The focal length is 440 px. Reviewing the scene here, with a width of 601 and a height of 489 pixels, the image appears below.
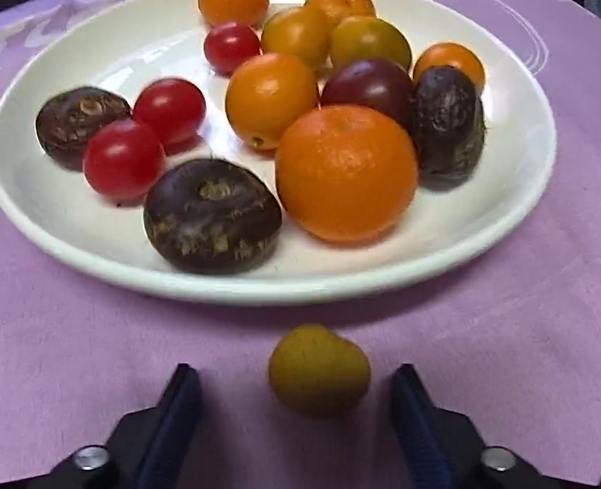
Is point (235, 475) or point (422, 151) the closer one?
point (235, 475)

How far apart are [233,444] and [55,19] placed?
13.90 inches

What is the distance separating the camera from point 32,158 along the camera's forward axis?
0.157 m

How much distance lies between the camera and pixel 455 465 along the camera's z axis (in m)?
0.074

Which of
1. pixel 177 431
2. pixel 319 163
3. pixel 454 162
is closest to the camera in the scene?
pixel 177 431

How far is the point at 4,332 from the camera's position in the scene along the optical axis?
12.8cm

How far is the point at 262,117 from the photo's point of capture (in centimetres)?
15.7

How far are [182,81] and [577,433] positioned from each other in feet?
0.638

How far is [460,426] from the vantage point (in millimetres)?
87

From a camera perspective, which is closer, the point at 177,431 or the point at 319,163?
the point at 177,431

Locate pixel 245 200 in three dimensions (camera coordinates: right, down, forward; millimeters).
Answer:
(-16, -13, 130)

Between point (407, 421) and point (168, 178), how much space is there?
0.099 metres

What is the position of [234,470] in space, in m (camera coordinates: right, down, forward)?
(-0.018, 0.062, 0.107)

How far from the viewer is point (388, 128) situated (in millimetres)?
130

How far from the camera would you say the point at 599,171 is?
18.1cm

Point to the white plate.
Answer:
[74, 233]

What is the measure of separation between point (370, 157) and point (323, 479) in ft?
0.302

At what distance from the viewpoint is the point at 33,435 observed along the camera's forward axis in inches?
4.24
